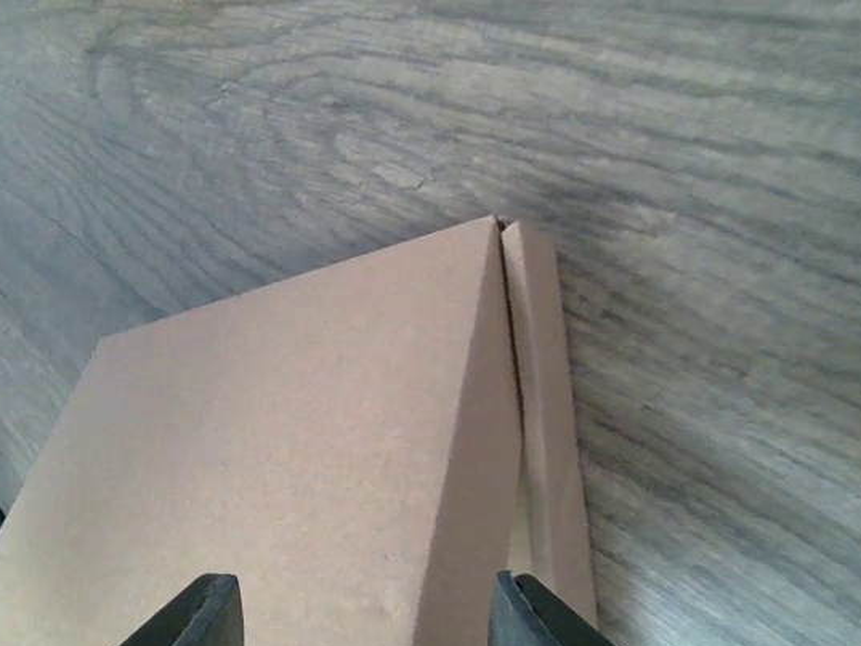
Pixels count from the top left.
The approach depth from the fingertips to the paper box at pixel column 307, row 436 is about 0.07 m.
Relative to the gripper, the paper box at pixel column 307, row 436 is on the left.
